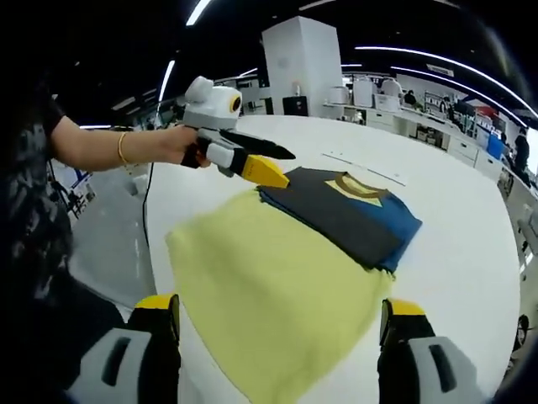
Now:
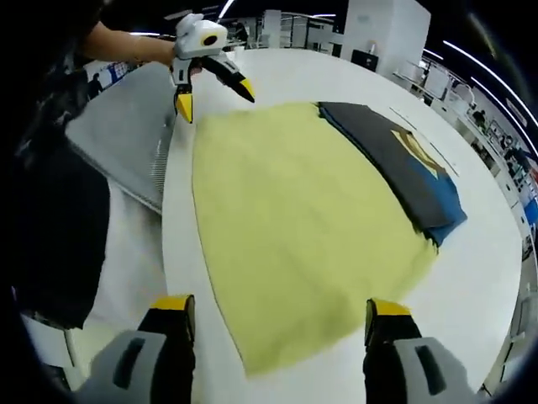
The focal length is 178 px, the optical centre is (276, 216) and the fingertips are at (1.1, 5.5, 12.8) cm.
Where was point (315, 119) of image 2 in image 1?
[258, 206]
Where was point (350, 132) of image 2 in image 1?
[289, 207]
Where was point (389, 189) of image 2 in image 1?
[334, 245]
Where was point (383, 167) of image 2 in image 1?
[324, 228]
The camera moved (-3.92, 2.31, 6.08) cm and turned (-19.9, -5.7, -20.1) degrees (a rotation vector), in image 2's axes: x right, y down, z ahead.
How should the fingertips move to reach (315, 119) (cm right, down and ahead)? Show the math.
Match in image 1: (258, 206)
Lens distortion: too large to triangulate
Depth by eye ~ 26.8 cm
Right of the camera ~ 6.7 cm
Down from the camera ~ -16.6 cm
From the fingertips = (right, down, depth) - fingertips = (6.7, -16.6, 26.8) - (1.1, 5.5, 12.8) = (5.6, -22.1, 14.0) cm
Between the fingers? no
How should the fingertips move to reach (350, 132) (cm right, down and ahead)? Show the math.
Match in image 1: (289, 207)
Lens distortion: too large to triangulate
Depth by eye ~ 25.0 cm
Right of the camera ~ 12.2 cm
Down from the camera ~ -13.8 cm
From the fingertips = (right, down, depth) - fingertips = (12.2, -13.8, 25.0) - (1.1, 5.5, 12.8) = (11.1, -19.3, 12.2) cm
Between the fingers? no
